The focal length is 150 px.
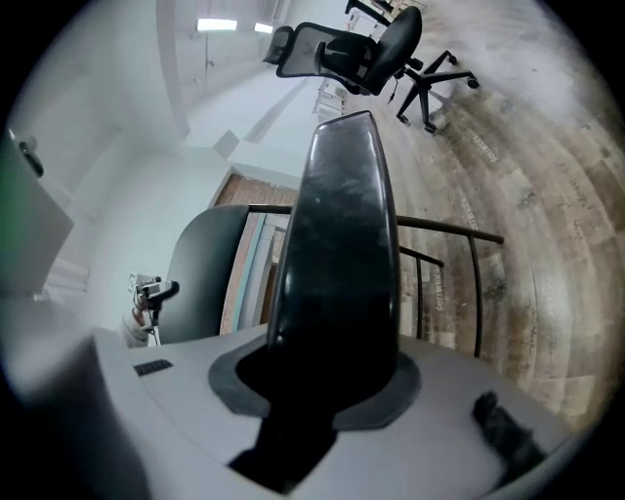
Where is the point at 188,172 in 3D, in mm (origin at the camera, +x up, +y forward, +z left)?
(895, 1280, 1456)

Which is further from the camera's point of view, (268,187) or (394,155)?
(268,187)

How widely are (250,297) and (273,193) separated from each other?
1.42m

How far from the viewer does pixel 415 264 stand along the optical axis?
0.65m

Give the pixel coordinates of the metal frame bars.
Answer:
(471, 233)

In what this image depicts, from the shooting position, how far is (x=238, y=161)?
1.44m

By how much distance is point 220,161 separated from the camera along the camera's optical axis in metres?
1.40

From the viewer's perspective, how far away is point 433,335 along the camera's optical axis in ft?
1.50

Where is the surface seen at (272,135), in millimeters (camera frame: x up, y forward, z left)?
(1868, 2005, 686)

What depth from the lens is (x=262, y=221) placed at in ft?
2.10

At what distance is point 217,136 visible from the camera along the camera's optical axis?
1268 mm

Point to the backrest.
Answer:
(200, 273)

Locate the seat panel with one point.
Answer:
[336, 234]

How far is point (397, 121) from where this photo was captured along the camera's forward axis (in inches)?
36.24

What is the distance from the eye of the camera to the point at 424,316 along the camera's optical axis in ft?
1.73

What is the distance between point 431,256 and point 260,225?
78.8 cm

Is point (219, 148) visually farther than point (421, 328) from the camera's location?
Yes

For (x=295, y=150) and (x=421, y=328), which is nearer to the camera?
(x=421, y=328)

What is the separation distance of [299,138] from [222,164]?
141.4 cm

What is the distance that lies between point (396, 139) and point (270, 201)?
4.567ft
